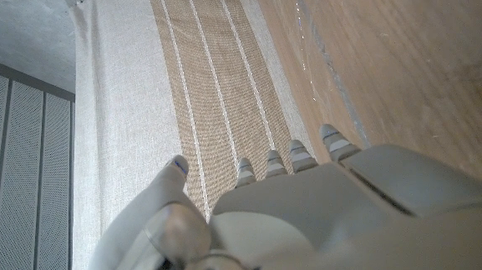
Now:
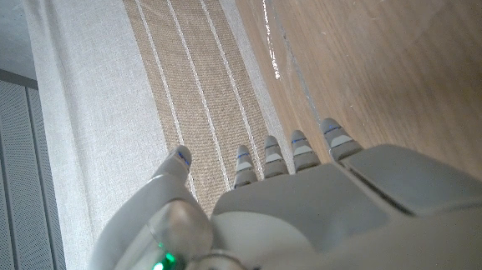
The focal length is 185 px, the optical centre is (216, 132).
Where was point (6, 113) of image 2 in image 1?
[51, 124]
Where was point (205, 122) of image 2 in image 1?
[227, 145]
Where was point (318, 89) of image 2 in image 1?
[373, 113]
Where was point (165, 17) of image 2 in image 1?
[194, 38]
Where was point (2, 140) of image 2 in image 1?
[43, 147]
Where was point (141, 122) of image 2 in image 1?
[161, 139]
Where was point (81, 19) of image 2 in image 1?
[119, 41]
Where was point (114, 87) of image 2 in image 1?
[140, 103]
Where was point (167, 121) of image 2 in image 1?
[187, 140]
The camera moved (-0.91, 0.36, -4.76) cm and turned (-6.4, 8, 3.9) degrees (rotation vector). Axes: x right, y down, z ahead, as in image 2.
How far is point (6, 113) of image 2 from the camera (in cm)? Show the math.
Match in image 1: (51, 124)
Lens distortion: small
Without the rotation = (51, 124) rotated by (6.4, -8, -3.9) degrees = (-5, 114)
Parallax in x = -5 − 6 = -11 px
Pixels from centre = -5 − 216 = -221 px
Depth = (focal length × move right − pixels from centre × move ahead) / parallax = (185 × (-0.91) − (-221) × (-4.76)) / (-11) = (-168.35 − 1051.96) / (-11) = -1220.31 / (-11) = 110.9 cm
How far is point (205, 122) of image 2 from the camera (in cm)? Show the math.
Match in image 1: (227, 145)
Lens distortion: small
Without the rotation = (227, 145) rotated by (6.4, -8, -3.9) degrees = (201, 124)
Parallax in x = 201 − 205 = -4 px, too small to triangulate
Depth by eye ≈ 57.8 cm
